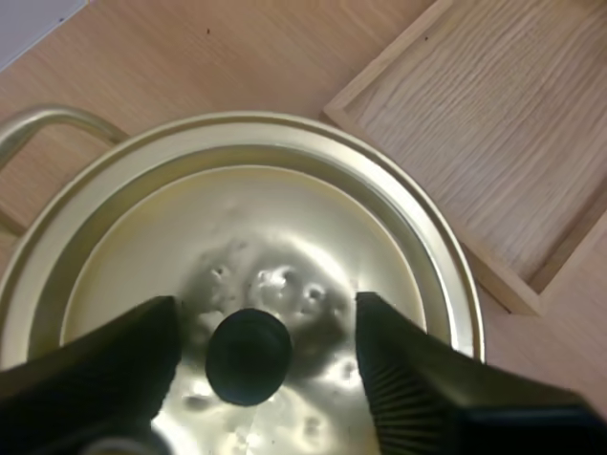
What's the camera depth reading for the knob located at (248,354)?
11.0 centimetres

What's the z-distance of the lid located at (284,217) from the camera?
14.0 centimetres

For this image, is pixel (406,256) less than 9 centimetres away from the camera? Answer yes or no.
no

